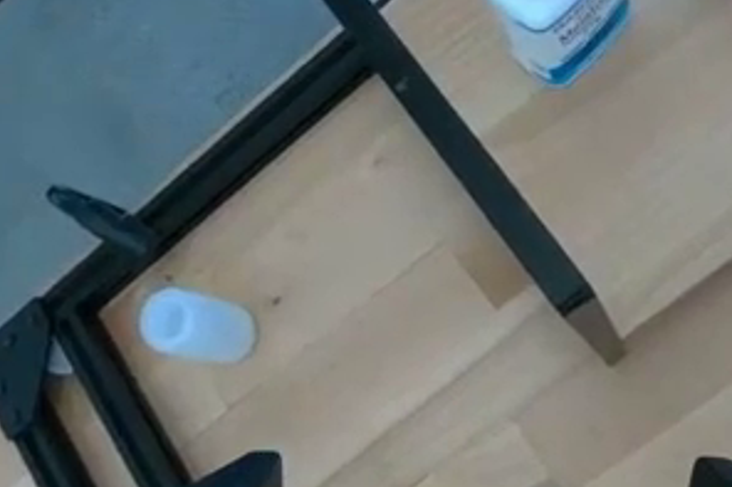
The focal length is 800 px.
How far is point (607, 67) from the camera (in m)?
0.349
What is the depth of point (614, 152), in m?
0.346
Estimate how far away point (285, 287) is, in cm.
44.0
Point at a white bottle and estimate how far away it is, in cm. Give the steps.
Location: (196, 327)
Edge pixels: (191, 356), (203, 296)
Apparent span = √((203 - 191)² + (356 - 296)²) = 61 px
True span ≈ 3.1 cm
Distance from the camera = focal length · true span / apparent span = 800 · 3.1 / 61 = 40.7 cm
